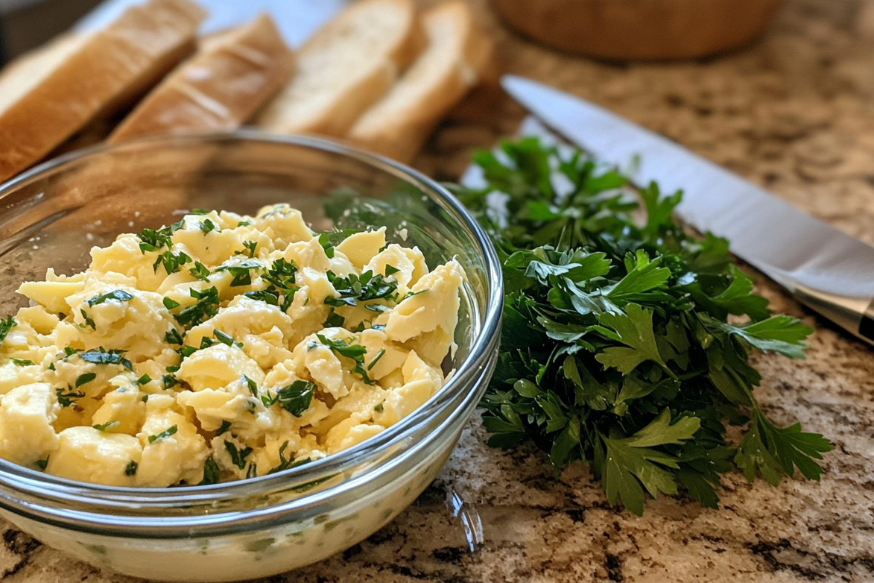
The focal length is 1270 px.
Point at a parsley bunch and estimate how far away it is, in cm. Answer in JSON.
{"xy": [626, 333], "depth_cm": 34.4}
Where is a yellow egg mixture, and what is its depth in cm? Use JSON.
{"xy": [207, 353], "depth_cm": 31.6}
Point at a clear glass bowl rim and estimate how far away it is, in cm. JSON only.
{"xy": [214, 490], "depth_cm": 29.2}
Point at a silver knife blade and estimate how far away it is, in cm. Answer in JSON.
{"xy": [720, 200], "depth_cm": 46.6}
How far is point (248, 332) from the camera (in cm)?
32.8
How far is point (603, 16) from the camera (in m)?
0.59
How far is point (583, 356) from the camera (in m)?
0.35
